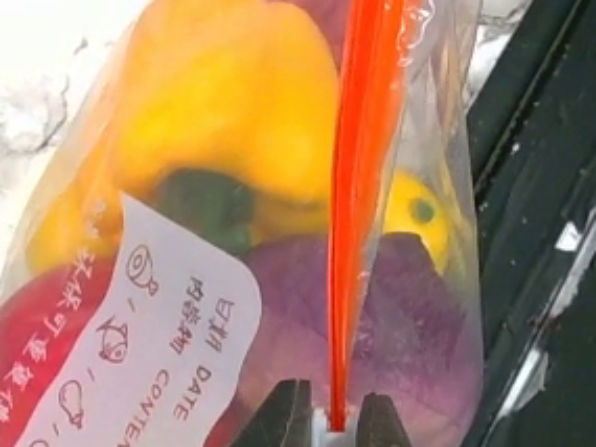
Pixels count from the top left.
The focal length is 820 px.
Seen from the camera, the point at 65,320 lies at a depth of 0.198 meters.
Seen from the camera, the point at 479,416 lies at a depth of 0.388 meters.
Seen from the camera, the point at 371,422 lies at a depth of 0.121 meters.
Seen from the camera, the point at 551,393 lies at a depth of 0.401 meters.
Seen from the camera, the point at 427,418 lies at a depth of 0.192 meters.
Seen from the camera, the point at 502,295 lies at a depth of 0.400 meters.
